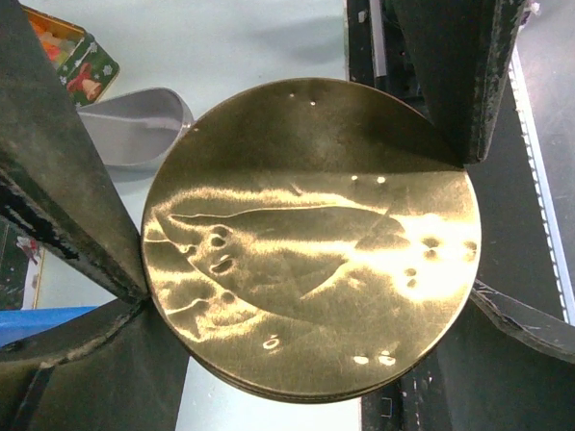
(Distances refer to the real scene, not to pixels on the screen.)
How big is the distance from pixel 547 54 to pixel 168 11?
1.337 feet

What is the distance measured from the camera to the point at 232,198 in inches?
3.98

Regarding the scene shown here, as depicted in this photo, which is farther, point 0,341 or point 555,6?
point 555,6

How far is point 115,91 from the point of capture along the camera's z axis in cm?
46.6

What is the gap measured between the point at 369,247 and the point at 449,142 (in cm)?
3.6

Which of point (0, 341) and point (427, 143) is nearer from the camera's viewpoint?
point (427, 143)

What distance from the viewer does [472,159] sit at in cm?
9.9

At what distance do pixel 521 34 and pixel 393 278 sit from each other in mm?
382

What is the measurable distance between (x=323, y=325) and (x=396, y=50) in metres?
0.37

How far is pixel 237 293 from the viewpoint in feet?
0.30

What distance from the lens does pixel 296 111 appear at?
0.11 metres

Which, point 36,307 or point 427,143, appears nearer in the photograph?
point 427,143

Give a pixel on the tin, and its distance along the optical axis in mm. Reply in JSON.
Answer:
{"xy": [312, 238], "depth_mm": 96}

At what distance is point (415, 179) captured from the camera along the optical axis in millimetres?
100

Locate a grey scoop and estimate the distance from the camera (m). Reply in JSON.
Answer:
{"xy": [136, 127], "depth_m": 0.432}

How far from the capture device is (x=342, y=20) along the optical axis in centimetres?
42.5

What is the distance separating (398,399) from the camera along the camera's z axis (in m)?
0.29

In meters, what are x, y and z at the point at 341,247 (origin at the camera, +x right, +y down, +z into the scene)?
(0.013, 0.007, 0.094)

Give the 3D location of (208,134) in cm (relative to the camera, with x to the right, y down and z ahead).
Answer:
(-2.0, -2.1, 10.9)
